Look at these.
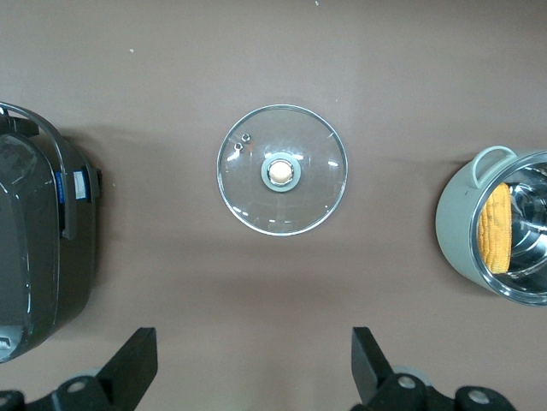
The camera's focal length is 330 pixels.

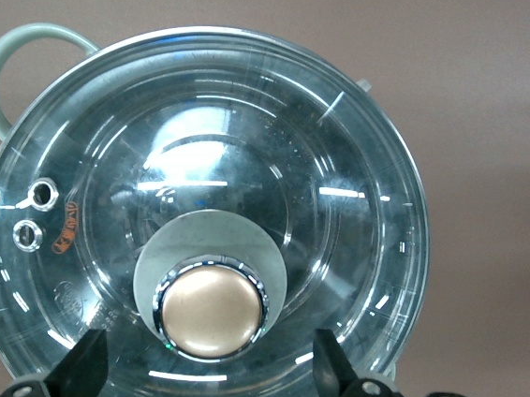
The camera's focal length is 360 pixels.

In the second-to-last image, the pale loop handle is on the right.
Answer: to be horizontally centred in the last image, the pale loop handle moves right.
